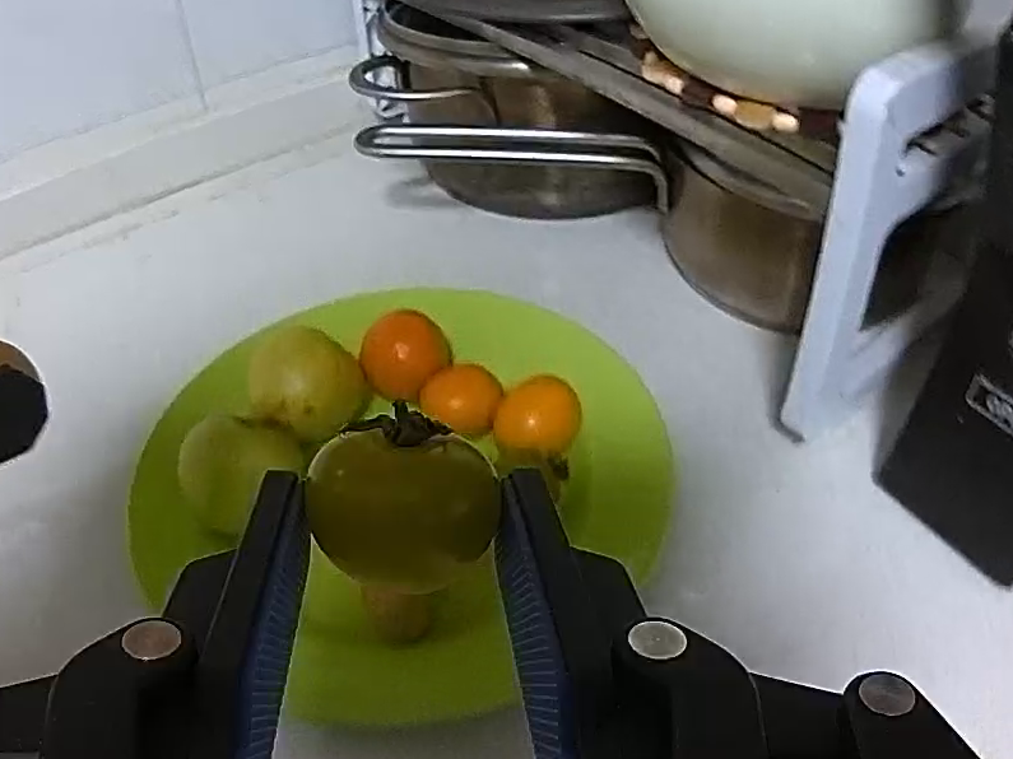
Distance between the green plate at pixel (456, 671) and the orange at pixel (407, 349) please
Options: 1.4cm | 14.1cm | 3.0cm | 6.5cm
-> 14.1cm
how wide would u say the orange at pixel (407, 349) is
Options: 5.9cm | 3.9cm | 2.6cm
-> 3.9cm
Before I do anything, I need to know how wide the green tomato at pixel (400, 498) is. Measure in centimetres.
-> 2.8cm
